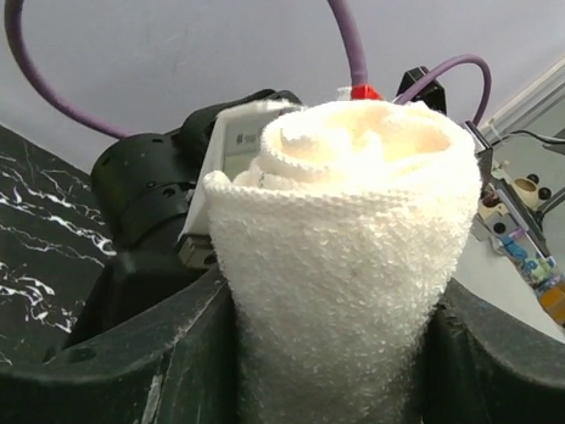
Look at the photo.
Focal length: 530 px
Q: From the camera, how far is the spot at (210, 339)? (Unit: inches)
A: Roughly 4.0 inches.
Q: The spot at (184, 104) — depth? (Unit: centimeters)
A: Roughly 74.5 centimeters.
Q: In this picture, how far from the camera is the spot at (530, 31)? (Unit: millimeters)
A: Roughly 766 millimeters.
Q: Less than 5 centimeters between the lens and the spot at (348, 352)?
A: No.
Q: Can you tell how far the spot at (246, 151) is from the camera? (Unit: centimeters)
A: Roughly 17.7 centimeters.
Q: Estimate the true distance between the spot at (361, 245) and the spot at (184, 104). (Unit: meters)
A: Roughly 0.692 meters.
